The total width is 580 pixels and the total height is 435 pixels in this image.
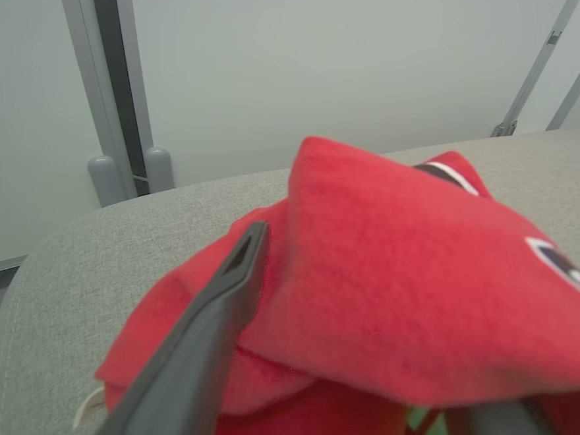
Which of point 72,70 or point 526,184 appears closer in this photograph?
point 526,184

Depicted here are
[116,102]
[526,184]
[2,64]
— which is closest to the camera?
[526,184]

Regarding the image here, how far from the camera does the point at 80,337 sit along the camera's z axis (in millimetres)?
202

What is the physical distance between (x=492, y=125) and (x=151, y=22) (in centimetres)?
97.9

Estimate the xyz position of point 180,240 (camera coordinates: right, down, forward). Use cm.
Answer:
(-8.2, 1.8, 25.7)

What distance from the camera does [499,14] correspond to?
672 mm

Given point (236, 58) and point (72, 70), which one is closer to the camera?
point (72, 70)

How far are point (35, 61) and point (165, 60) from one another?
15.3 cm

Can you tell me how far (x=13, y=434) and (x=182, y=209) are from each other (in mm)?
176

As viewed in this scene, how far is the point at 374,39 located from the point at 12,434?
688mm

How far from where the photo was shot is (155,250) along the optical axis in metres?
0.252

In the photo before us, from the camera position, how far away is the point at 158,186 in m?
0.610

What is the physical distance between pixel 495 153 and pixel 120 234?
1.529 ft

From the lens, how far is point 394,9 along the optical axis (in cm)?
57.1

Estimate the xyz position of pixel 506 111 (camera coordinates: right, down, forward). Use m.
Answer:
(0.688, -0.342, 0.936)

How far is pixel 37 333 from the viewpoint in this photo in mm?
212

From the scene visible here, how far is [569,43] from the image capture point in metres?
0.773

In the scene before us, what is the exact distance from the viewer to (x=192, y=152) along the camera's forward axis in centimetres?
60.8

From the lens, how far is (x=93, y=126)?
1.666 ft

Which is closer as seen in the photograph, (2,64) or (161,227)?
(161,227)

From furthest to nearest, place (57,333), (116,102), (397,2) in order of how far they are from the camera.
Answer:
(397,2) → (116,102) → (57,333)

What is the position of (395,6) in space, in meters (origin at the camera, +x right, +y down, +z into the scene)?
(0.193, -0.392, 0.569)

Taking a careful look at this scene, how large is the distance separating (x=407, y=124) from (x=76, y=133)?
2.239ft
